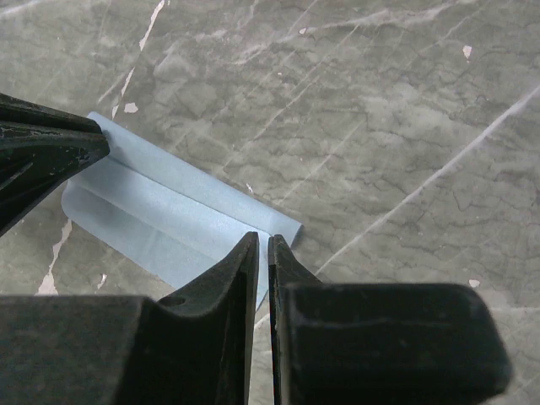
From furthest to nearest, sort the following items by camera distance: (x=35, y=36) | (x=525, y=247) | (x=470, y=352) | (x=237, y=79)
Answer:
(x=35, y=36)
(x=237, y=79)
(x=525, y=247)
(x=470, y=352)

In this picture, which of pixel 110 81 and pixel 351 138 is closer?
pixel 351 138

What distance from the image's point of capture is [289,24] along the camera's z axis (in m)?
0.17

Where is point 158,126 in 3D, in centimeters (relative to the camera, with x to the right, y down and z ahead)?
(-6.7, -4.2, 18.7)

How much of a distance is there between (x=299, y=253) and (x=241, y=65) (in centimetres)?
10.4

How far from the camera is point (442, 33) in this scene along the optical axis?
6.14 inches

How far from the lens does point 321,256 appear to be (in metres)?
0.17

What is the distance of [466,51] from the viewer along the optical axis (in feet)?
0.50

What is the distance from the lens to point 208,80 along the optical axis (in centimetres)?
18.1

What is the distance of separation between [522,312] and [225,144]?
0.535 feet

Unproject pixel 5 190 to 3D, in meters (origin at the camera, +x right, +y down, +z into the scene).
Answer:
(-0.122, -0.004, 0.148)

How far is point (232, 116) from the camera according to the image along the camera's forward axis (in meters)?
0.18

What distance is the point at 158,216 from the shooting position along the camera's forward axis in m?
0.18

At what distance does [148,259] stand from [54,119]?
8.5 cm

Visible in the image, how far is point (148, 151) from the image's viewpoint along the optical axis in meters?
0.19

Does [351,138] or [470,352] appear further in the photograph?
[351,138]

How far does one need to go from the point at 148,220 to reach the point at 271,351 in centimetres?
9.8

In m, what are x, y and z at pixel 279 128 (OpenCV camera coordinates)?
(0.002, -0.037, 0.172)

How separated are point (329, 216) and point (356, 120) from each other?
50mm

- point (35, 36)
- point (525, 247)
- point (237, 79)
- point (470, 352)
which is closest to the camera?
point (470, 352)

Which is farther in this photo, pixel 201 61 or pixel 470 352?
pixel 201 61

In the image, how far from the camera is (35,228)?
204 millimetres
